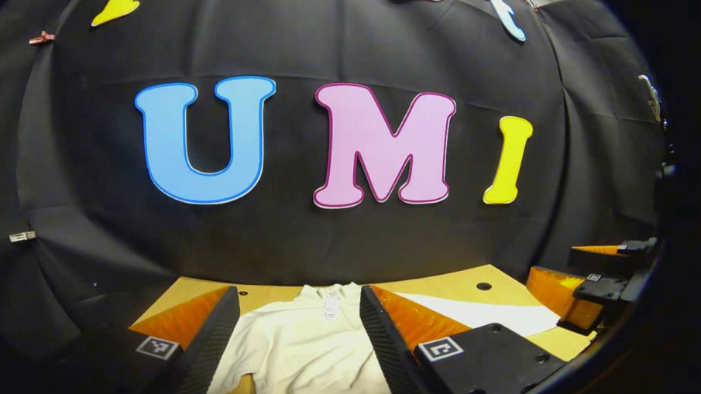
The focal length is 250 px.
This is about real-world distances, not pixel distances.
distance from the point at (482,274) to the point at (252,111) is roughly 88.9 cm
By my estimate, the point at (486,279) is 70.3 cm from the camera.
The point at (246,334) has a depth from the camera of 44.1 cm.
